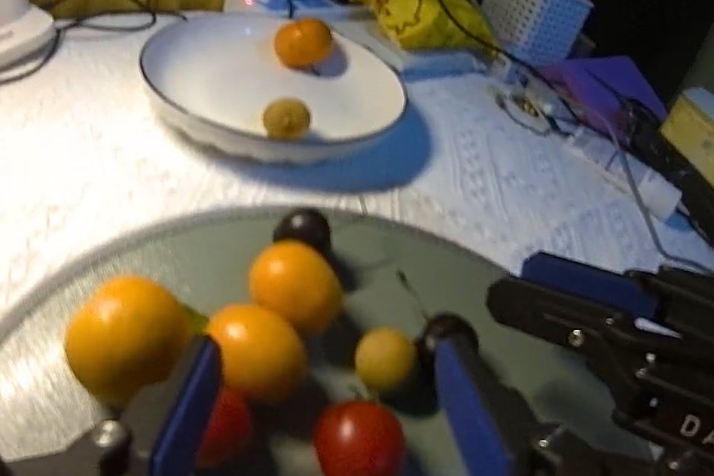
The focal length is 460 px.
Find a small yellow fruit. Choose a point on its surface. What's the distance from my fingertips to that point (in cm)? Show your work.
Where the fingertips would meet: pixel (324, 352), depth ≈ 13.1 cm
Small yellow fruit: pixel (385, 355), depth ≈ 16.3 cm
Forward = object depth − fingertip depth = 16.3 − 13.1 = 3.2 cm
Right of the fingertips ≈ 2.2 cm
Down from the fingertips ≈ 1.0 cm
Distance = √(forward² + right² + down²) = √(3.2² + 2.2² + 1.0²) = 4.0 cm
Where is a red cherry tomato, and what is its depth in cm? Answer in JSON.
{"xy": [360, 436], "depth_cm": 13.2}
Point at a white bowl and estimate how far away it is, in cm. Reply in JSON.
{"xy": [209, 72], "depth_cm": 30.3}
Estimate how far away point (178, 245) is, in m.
0.199
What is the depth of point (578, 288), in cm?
16.7
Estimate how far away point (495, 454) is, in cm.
7.3
